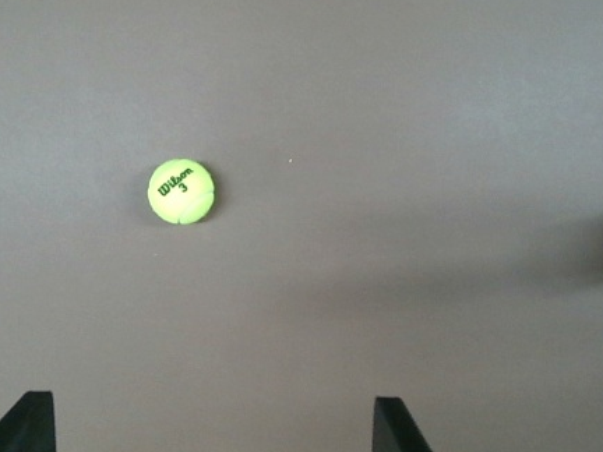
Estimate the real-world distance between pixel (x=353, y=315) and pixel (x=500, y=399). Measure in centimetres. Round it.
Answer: 20
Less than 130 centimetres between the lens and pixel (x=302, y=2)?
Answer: Yes.
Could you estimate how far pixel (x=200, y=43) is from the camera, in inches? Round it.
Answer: 23
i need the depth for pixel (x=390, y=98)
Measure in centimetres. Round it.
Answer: 61
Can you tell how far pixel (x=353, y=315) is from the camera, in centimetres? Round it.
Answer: 62
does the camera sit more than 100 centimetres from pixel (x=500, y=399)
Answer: No.
